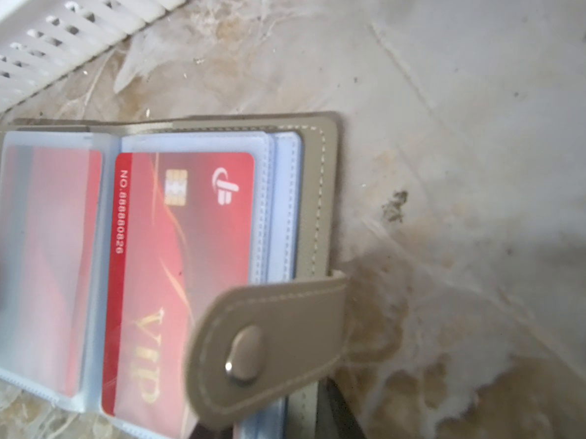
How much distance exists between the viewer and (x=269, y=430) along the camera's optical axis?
9.8 centimetres

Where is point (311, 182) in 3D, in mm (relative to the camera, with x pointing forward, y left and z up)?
(101, -5, 10)

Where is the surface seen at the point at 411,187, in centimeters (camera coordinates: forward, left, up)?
(9.2, -3.2, 0.8)

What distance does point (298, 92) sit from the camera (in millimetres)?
104

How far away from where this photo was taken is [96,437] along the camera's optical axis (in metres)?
0.129

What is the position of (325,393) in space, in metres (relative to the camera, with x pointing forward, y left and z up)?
(0.089, -0.008, -0.043)

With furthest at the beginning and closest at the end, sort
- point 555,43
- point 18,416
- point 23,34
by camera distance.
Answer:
1. point 18,416
2. point 23,34
3. point 555,43

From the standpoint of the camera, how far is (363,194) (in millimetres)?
97

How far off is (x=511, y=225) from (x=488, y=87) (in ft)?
0.109

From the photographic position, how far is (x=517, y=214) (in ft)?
0.276

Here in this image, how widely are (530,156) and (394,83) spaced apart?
3.8 centimetres

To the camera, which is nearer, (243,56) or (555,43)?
(555,43)

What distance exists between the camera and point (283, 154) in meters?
0.099

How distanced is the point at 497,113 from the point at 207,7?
98 mm

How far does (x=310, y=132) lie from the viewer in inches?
4.01

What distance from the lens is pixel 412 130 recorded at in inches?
3.64

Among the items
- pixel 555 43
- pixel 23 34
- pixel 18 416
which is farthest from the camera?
pixel 18 416

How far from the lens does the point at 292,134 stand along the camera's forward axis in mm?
100

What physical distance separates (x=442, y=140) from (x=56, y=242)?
139 millimetres

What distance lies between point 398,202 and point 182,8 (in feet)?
0.332

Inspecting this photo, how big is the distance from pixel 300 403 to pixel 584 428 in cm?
6.7

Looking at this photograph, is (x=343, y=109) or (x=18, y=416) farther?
(x=18, y=416)
